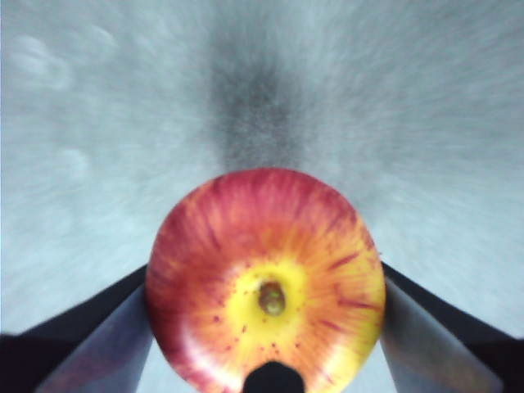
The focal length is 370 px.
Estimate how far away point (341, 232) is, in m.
0.094
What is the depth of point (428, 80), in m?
0.160
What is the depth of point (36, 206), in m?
0.186
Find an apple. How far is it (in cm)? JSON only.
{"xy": [264, 268], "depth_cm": 9.2}
